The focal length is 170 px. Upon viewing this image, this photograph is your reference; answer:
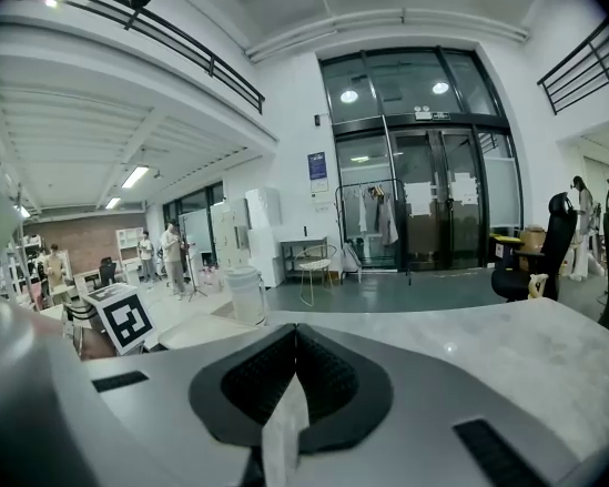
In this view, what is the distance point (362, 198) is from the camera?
223.2 centimetres

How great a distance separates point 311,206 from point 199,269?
2.829 meters

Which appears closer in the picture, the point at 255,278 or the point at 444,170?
the point at 255,278

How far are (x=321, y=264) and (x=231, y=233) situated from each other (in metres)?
1.735

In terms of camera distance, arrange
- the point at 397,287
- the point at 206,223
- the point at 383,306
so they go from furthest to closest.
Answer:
the point at 206,223, the point at 397,287, the point at 383,306

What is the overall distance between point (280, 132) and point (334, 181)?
1.367m

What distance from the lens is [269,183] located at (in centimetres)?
290.0

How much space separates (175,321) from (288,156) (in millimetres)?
3208

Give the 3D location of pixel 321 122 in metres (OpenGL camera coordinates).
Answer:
(0.289, 2.018, -2.455)

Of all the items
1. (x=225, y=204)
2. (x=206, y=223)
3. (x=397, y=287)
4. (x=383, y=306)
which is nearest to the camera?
(x=383, y=306)

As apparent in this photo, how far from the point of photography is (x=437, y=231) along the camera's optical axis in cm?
236.2

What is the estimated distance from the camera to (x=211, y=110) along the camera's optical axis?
140.5cm

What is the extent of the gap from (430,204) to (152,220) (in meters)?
7.096

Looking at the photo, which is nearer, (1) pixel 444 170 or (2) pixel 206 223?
(1) pixel 444 170

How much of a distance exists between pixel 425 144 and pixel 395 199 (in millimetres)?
1092

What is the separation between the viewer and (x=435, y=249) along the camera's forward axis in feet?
7.918

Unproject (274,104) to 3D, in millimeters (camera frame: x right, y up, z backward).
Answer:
(-548, 2627, -2626)

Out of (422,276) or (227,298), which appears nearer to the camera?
(422,276)

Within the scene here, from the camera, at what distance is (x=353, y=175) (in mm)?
2696

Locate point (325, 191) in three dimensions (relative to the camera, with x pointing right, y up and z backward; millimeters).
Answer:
(338, 832, -2608)

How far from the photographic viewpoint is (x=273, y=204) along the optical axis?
272.8 cm

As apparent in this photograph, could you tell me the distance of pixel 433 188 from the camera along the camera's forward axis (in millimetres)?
2287

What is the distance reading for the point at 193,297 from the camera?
279.1cm
